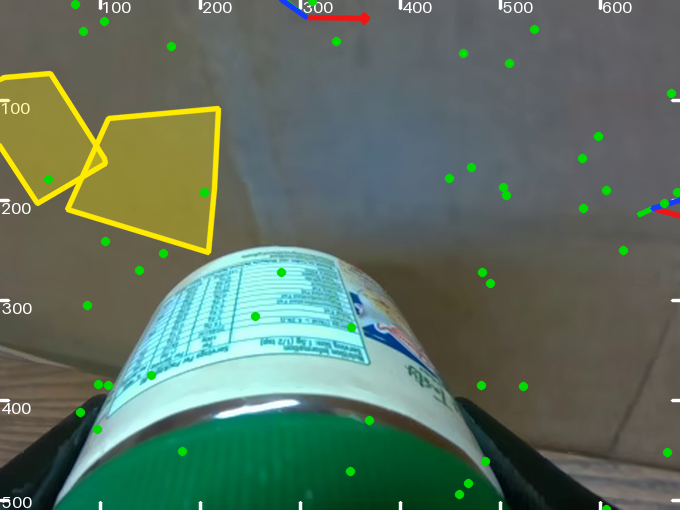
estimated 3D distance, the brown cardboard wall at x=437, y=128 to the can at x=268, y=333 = 3.6in
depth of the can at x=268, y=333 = 3.0in
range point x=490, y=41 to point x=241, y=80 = 2.9in
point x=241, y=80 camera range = 5.6in
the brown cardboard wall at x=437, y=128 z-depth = 5.5in
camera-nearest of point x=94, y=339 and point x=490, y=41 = Point x=490, y=41
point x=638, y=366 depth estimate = 7.2in
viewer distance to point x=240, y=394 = 2.5in
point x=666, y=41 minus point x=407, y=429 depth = 1.9in
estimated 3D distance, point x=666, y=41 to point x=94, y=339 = 12.2in
